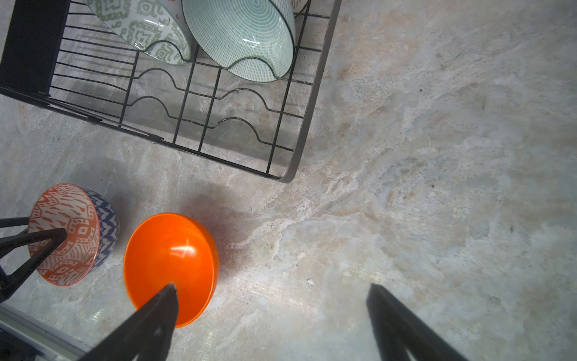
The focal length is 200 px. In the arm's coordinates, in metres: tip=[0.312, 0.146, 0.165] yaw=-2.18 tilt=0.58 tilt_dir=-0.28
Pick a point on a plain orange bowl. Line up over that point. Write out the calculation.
Plain orange bowl: pixel (171, 252)
Where the gripper would land: (297, 235)
Offset right in the image ≈ -0.157 m
Offset up in the image ≈ -0.021 m
Image right, in the arm's axes = (cos(yaw), sin(yaw)) = (cos(-2.18), sin(-2.18)) = (-0.572, -0.820)
Image up, in the arm's axes = (-sin(yaw), cos(yaw)) = (0.820, -0.572)
Move = offset right × image right + offset up × image up = -0.157 × (-0.572, -0.820) + (-0.021) × (0.820, -0.572) = (0.073, 0.141) m
Goal = tip + move = (0.312, 0.146) + (0.073, 0.141) = (0.385, 0.287) m
Distance to move = √(0.073² + 0.141²) = 0.159 m
Lined up before moving (within 0.02 m)? 0.159 ≥ 0.02, so no
